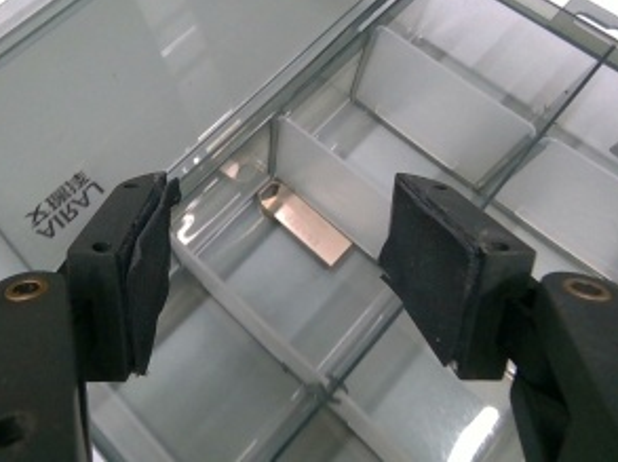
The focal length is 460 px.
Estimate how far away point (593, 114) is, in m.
0.168
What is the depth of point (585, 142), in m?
0.179
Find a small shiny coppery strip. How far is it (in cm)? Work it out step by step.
Position in the image: (306, 226)
Edge pixels: (264, 189), (342, 256)
Size in pixels = √((342 − 264)² + (256 − 189)²) = 103 px
Actual size ≈ 3.8 cm
Distance from the camera = focal length × actual size ÷ size in pixels = 460 × 3.8 ÷ 103 = 17.0 cm
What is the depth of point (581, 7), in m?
0.164
